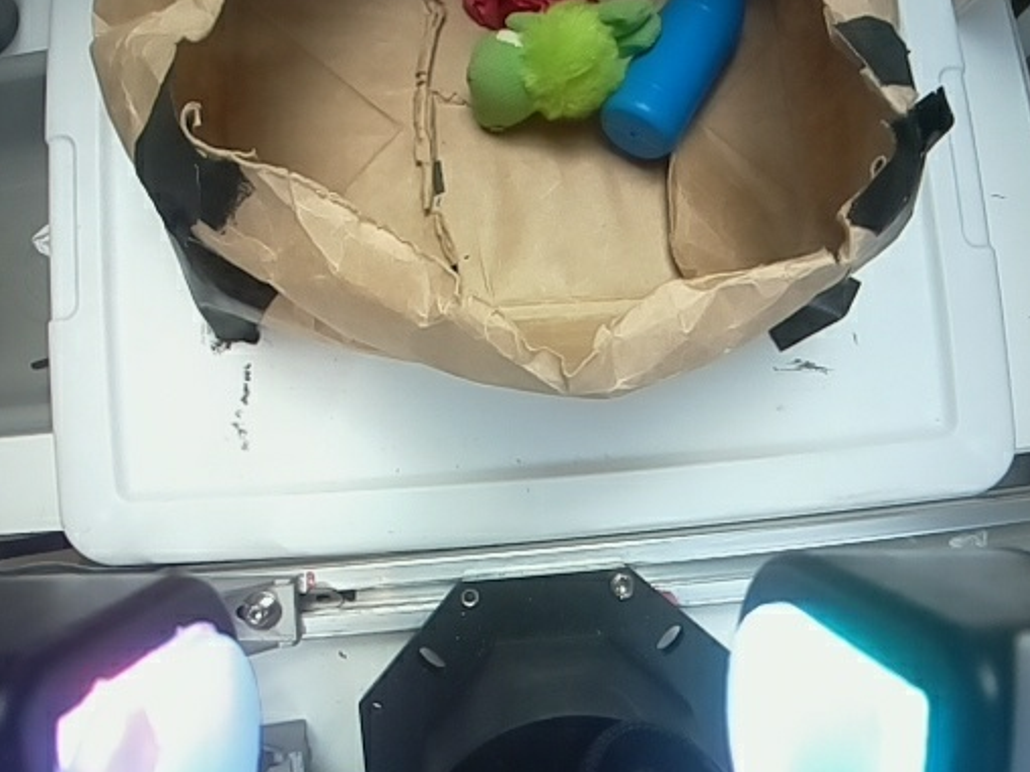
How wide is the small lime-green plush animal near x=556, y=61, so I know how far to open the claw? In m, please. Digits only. 0.042
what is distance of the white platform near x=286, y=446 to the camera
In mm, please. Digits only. 279
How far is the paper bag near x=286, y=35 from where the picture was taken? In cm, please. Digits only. 29.0
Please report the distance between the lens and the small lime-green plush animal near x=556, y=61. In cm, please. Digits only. 24.9
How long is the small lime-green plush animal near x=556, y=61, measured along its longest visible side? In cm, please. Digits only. 7.2
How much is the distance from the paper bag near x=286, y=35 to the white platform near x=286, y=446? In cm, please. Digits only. 18.1
